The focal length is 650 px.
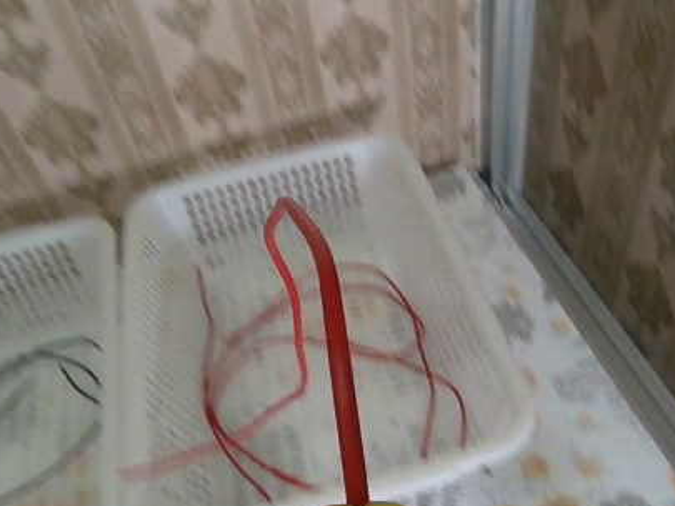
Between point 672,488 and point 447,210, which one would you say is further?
point 447,210

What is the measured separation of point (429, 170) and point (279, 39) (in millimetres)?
233

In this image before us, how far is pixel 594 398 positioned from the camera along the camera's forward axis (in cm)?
50.8

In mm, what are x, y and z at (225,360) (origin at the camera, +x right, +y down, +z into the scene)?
(-100, 97, 583)

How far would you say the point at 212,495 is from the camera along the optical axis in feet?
1.588

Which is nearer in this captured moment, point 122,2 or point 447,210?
point 122,2

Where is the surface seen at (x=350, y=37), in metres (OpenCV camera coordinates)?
(0.013, -0.202, 0.621)

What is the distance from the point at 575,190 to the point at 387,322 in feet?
0.734

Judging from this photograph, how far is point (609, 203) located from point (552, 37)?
0.157 metres

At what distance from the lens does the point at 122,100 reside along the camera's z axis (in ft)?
1.974

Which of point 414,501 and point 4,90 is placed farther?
point 4,90

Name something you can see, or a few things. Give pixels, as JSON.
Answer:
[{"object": "red cable", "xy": [342, 393]}]

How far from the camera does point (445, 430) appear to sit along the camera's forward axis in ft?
1.645

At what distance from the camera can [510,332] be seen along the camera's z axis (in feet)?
1.854

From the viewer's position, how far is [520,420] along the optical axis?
0.391 metres

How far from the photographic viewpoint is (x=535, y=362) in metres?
0.541

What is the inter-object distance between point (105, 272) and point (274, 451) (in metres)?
0.202

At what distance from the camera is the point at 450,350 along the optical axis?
0.516 metres
